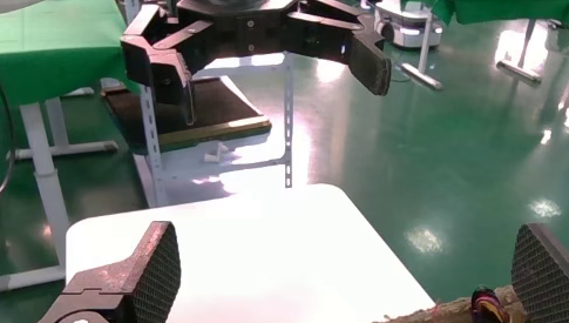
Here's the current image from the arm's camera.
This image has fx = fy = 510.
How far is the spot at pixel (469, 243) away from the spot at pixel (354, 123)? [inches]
roughly 45.7 in
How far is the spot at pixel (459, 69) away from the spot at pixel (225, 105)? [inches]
roughly 92.0 in
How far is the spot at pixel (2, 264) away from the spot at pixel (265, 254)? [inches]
roughly 51.2 in
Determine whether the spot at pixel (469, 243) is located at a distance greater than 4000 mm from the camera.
no
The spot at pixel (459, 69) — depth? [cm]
Maybe 371.1 cm.
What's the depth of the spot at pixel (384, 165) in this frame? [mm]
About 2523 mm from the camera.
